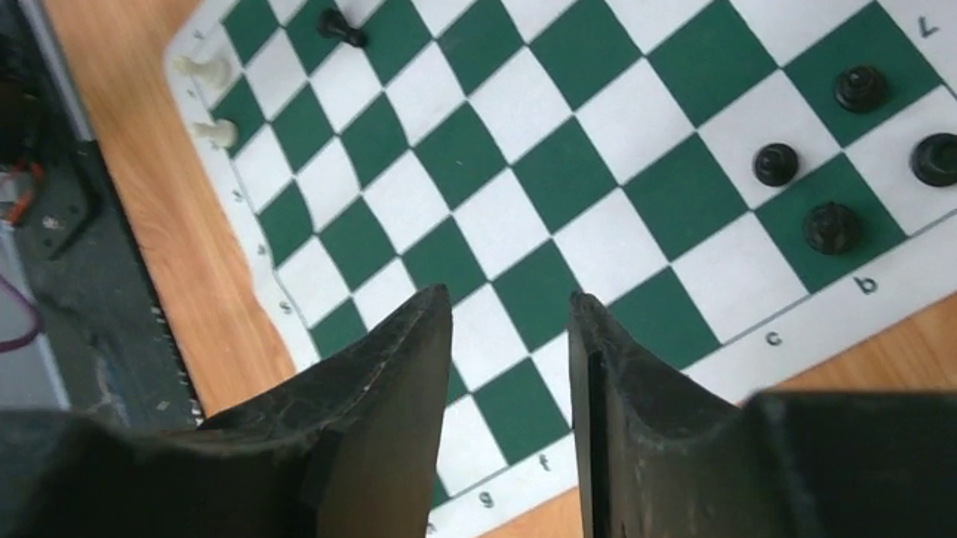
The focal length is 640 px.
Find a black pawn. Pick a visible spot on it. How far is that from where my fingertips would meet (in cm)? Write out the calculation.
Where the fingertips would meet: at (507, 301), depth ≈ 14.9 cm
Black pawn: at (942, 157), depth ≈ 20.0 cm
Ahead = object depth − fingertip depth = 20.0 − 14.9 = 5.1 cm
Right of the fingertips ≈ 13.6 cm
Down from the fingertips ≈ -3.9 cm
Total distance = √(ahead² + right² + down²) = √(5.1² + 13.6² + (-3.9)²) = 15.0 cm
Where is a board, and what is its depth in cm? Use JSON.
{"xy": [615, 20], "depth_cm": 25.8}
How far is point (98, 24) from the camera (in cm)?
42.8
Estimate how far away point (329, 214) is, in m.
0.33
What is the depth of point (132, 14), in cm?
41.0
